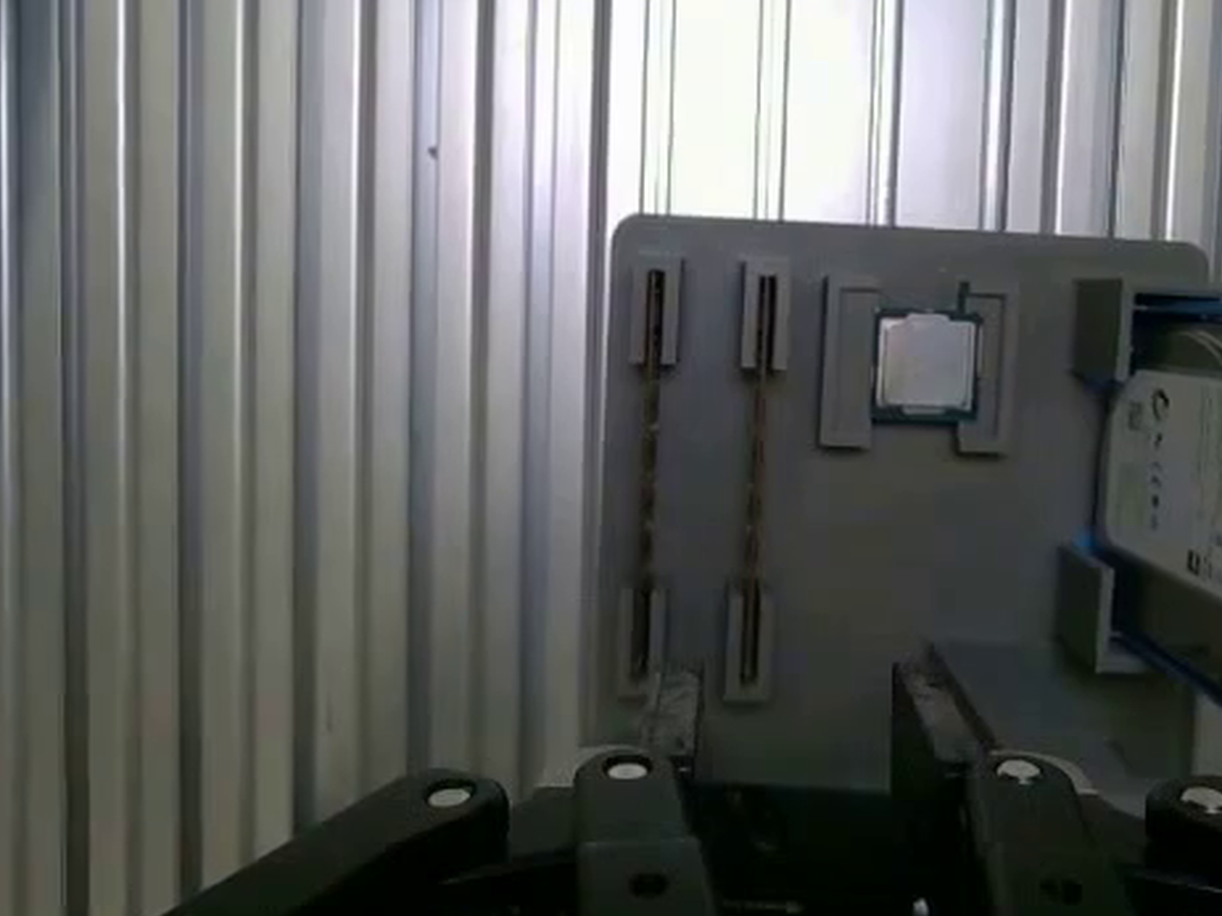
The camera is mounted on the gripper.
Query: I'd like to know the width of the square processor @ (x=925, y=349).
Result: 3 cm
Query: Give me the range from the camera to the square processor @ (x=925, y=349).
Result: 35 cm
